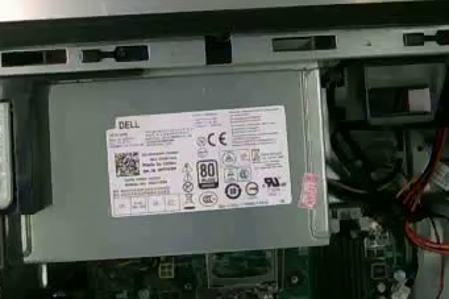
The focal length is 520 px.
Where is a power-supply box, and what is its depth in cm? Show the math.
Pixel: (178, 178)
Edges: (49, 171), (323, 153)
Span in the image = sqrt((323 - 49)**2 + (171 - 153)**2) = 275 px
Actual span ~ 11.7 cm
Depth = focal length * actual span / span in the image = 520 * 11.7 / 275 = 22.1 cm
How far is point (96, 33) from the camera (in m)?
0.212
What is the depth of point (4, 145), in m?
0.208
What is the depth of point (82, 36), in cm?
21.2
